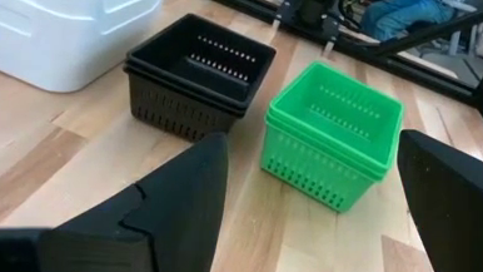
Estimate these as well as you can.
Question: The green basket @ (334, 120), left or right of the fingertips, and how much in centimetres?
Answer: About 6.0 cm to the right, I think.

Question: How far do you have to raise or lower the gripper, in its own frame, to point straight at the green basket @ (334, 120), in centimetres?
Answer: Move 15.7 cm down.

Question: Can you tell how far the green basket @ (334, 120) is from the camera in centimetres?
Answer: It's roughly 48.7 cm from the lens.

